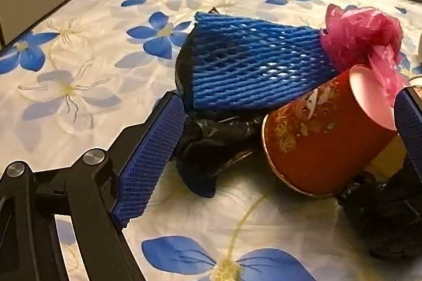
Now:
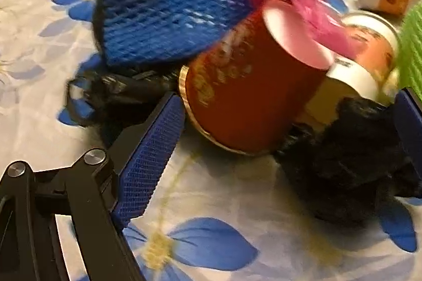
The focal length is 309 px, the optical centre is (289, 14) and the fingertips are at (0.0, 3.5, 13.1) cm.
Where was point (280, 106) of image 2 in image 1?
[353, 159]
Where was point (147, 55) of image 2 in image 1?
[232, 102]
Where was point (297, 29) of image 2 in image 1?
[376, 95]
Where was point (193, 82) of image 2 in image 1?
[274, 131]
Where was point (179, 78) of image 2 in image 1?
[262, 126]
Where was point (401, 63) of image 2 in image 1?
out of view
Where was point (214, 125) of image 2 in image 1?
[290, 170]
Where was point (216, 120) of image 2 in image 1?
[293, 166]
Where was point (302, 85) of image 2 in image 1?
[376, 143]
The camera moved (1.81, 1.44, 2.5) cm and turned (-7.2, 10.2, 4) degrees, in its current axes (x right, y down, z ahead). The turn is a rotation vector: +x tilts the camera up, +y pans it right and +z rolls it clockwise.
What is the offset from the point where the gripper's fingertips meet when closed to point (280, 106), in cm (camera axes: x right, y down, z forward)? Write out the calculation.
Match in image 1: (353, 159)
Lens distortion: too large to triangulate
Estimated depth ≈ 16.4 cm
Right of the camera ≈ -0.5 cm
Down from the camera ≈ 5.1 cm
From the fingertips = (right, down, depth) - fingertips = (-0.5, 5.1, 16.4) - (0.0, 3.5, 13.1) = (-0.5, 1.6, 3.3) cm
Between the fingers? no
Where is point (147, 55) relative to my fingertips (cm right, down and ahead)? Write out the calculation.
Match in image 1: (232, 102)
Lens distortion: too large to triangulate
Estimated depth ≈ 18.7 cm
Right of the camera ≈ -9.4 cm
Down from the camera ≈ 2.7 cm
From the fingertips = (right, down, depth) - fingertips = (-9.4, 2.7, 18.7) - (0.0, 3.5, 13.1) = (-9.4, -0.8, 5.6) cm
Between the fingers? no
